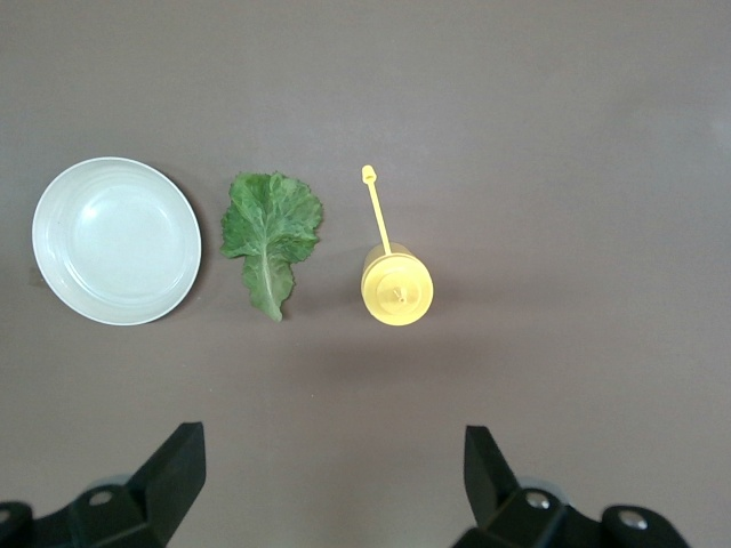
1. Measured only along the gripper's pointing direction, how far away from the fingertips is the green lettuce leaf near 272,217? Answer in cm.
37.0 cm.
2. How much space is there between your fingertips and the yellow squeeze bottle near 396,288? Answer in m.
0.218 m.
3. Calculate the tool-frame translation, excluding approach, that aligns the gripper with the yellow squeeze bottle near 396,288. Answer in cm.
3.7 cm to the right / 2.5 cm up.
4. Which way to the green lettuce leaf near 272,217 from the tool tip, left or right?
Left.
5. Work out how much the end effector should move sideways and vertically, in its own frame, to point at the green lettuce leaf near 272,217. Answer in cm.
9.8 cm to the left / 8.6 cm up.
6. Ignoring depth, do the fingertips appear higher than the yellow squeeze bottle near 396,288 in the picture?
No.
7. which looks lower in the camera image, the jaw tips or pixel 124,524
Pixel 124,524.
